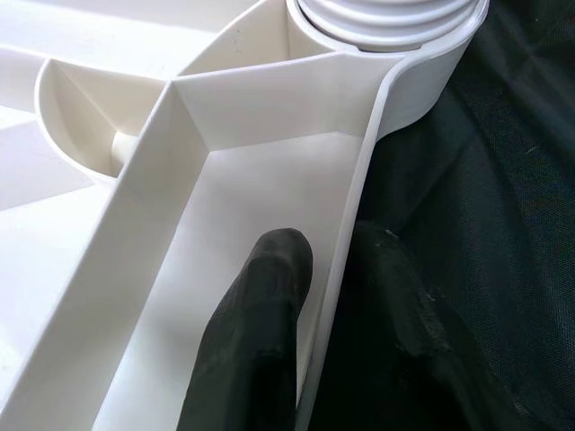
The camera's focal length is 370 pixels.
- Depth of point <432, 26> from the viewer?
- 104 millimetres.
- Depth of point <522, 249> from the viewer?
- 119 millimetres.
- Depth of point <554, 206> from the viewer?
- 124 millimetres.
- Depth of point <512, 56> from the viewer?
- 153 millimetres.
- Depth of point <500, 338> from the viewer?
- 105 millimetres.
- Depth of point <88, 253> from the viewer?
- 95 millimetres.
